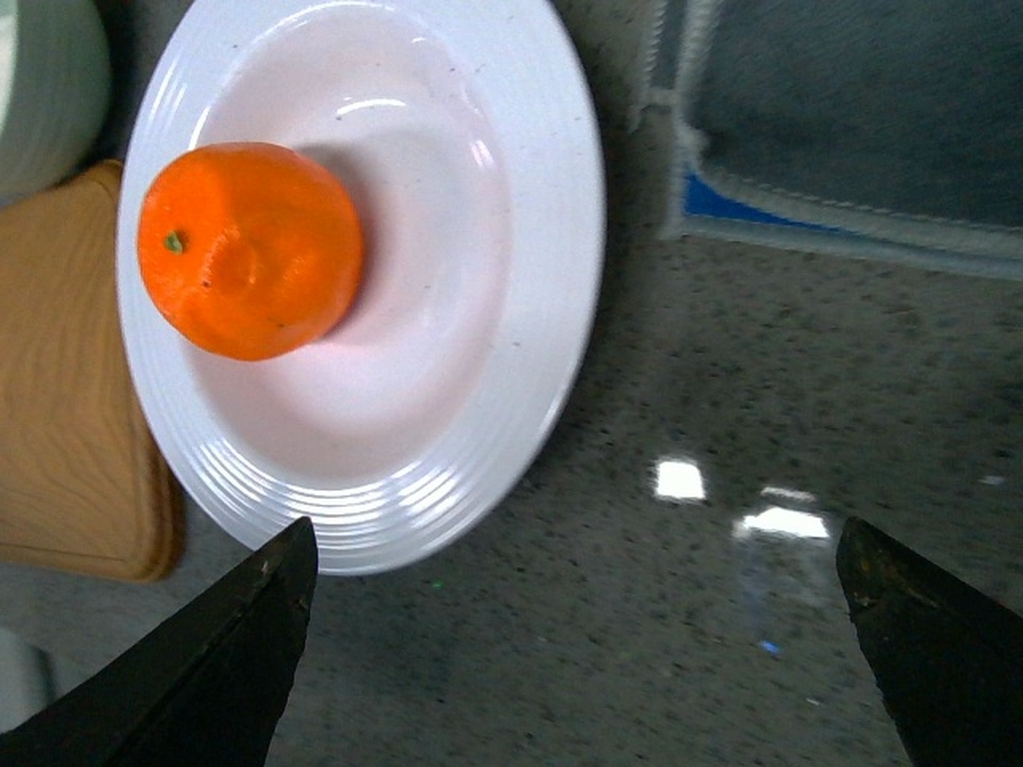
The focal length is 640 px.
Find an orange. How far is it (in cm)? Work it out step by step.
Position in the image: (250, 235)
Edges: (138, 251), (362, 251)
Apparent span = 362 - 138 = 224 px
Actual span ≈ 7.3 cm
Distance = focal length * actual span / apparent span = 640 * 7.3 / 224 = 20.9 cm
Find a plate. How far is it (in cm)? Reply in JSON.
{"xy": [392, 430], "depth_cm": 22.3}
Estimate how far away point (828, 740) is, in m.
0.172
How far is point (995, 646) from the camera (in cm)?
7.2
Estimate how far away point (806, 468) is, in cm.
17.1
